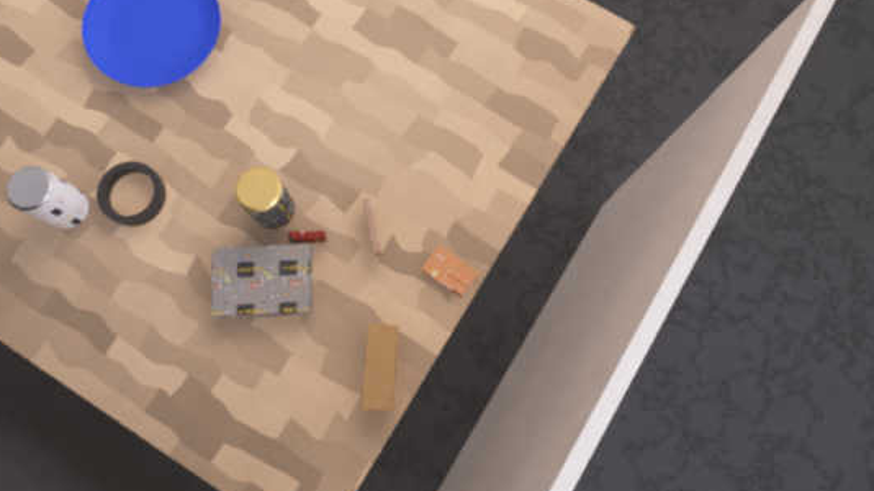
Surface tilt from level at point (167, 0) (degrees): 0 deg
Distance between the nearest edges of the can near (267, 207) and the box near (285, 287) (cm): 3 centimeters
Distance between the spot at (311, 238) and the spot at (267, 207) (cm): 10 centimeters
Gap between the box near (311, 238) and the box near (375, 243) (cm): 7 centimeters
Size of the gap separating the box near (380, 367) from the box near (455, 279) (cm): 9 centimeters
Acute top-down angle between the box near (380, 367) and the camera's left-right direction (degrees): 87 deg
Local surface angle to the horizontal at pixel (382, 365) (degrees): 0 deg
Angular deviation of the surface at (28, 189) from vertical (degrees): 90 deg
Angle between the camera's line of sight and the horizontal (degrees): 79 deg
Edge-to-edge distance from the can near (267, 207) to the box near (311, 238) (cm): 2 centimeters
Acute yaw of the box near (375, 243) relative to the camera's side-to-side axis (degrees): 76 deg
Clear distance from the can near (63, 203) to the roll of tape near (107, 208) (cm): 2 centimeters
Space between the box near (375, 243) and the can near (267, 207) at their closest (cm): 11 centimeters
